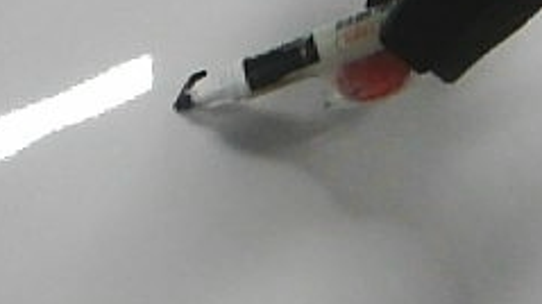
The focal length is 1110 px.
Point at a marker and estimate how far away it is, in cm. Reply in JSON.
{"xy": [345, 41], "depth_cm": 38.3}
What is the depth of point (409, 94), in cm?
44.7
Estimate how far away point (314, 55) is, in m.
0.39
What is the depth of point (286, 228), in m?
0.42
